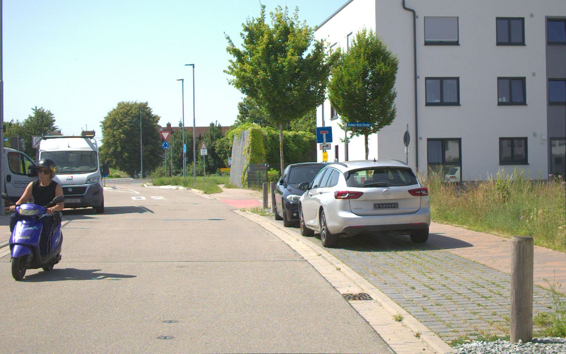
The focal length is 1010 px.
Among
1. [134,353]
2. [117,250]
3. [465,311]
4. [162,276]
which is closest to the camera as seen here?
[134,353]

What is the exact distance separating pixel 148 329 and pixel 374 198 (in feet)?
25.6

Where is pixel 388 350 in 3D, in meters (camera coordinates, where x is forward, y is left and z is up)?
(8.36, -0.88, -1.46)

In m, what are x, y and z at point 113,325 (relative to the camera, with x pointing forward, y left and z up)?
(9.62, 1.59, -1.44)

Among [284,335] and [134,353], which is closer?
[134,353]

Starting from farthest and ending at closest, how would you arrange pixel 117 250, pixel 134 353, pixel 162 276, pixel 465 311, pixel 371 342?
pixel 117 250, pixel 162 276, pixel 465 311, pixel 371 342, pixel 134 353

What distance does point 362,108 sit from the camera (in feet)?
123

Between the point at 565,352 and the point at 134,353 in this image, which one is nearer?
the point at 565,352

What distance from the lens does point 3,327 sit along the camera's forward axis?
9.40 metres

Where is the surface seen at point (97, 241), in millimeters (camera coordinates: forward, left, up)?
(19751, 3585, -1315)

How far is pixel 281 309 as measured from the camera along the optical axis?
10.6 m

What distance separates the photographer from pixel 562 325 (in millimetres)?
8505

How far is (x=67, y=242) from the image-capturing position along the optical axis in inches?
547

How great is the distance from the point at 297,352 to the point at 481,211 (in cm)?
1500

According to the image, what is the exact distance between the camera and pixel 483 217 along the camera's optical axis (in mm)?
22067

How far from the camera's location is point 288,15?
101 ft

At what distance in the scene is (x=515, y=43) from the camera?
1886 inches

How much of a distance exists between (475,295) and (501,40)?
38.1 metres

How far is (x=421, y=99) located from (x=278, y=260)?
3245cm

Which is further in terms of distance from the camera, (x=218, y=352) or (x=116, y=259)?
(x=116, y=259)

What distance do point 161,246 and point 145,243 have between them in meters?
0.89

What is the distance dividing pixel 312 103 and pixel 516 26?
68.0ft

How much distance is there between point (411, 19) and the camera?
4720 cm
